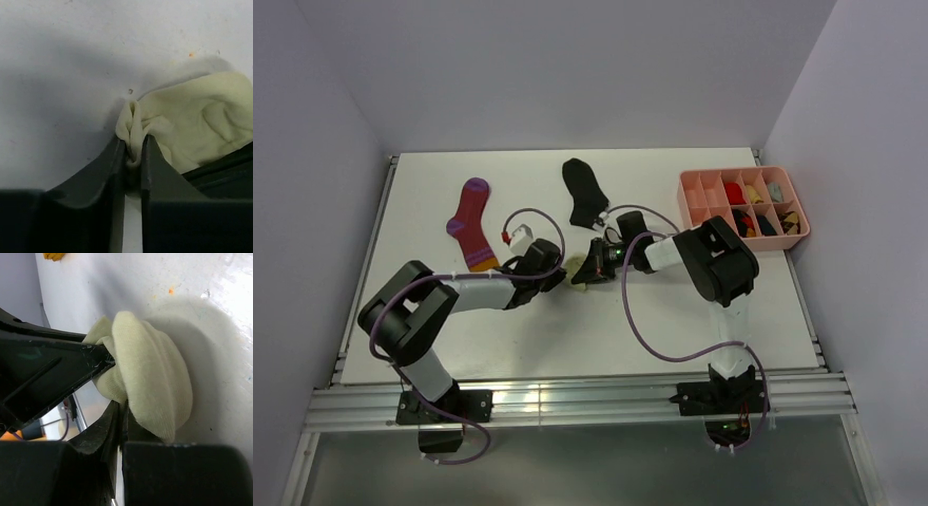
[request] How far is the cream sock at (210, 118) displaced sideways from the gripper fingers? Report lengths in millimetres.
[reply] 41 millimetres right
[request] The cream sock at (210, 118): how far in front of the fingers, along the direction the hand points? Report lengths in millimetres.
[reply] 21 millimetres
